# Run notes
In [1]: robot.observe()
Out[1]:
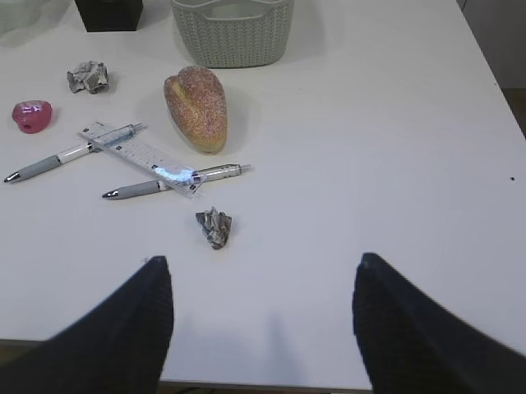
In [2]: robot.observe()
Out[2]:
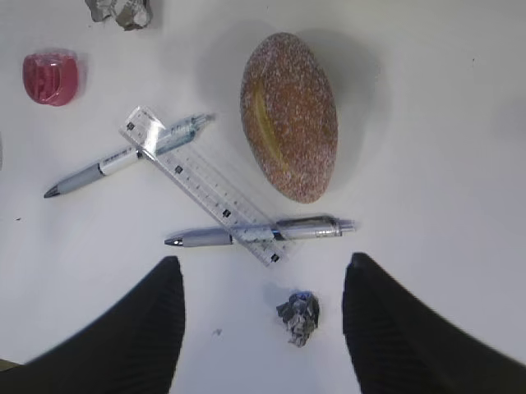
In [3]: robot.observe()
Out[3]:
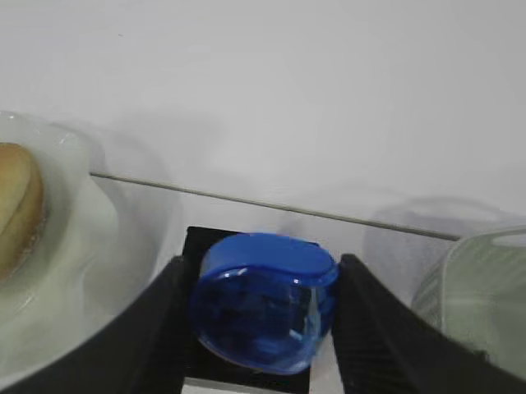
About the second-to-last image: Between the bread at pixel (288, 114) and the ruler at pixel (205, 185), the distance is 9.8 cm.
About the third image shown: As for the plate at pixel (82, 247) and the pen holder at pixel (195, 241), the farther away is the plate.
